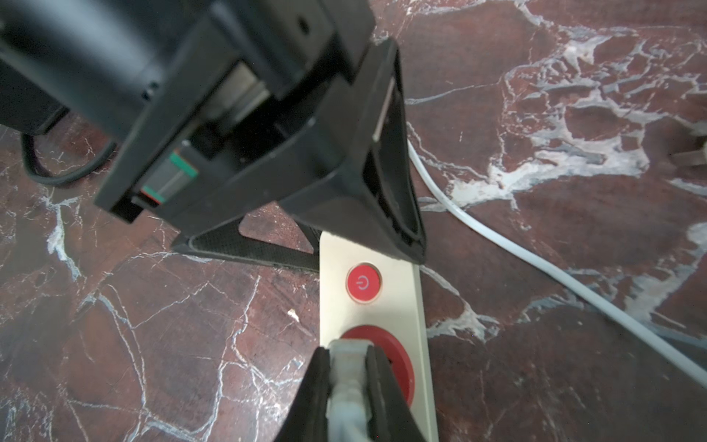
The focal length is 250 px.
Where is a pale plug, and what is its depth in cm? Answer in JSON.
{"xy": [350, 382], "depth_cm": 7.4}
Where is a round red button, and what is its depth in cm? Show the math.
Location: (363, 282)
Edge pixels: (346, 282), (381, 282)
Apparent size = 381 - 346 = 35 px
Real size ~ 1.6 cm
Depth = focal length * real size / apparent size = 250 * 1.6 / 35 = 11.4 cm
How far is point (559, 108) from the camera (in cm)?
14.2
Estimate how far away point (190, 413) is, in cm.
15.3
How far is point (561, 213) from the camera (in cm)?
12.9
